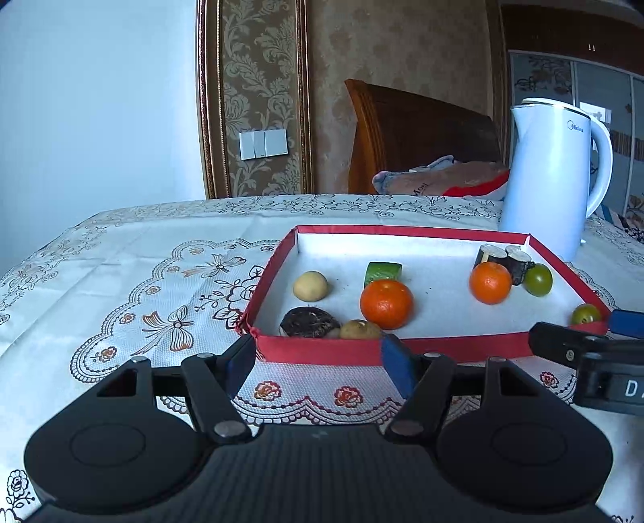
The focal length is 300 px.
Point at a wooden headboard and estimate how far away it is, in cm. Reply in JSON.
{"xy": [403, 133], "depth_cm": 126.8}
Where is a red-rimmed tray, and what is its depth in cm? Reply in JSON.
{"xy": [318, 350], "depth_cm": 19.4}
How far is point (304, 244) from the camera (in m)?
0.36
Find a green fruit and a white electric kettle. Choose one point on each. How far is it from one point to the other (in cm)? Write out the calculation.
Green fruit: at (382, 272), depth ≈ 26.5 cm
White electric kettle: at (552, 177), depth ≈ 31.7 cm
Difference across the image ≈ 30.1 cm
Depth difference = 31.7 − 26.5 = 5.2 cm
Straight-line distance = √(difference across the image² + depth difference²) = √(30.1² + 5.2²) = 30.5 cm
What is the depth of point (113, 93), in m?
0.62
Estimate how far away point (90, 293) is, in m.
0.29
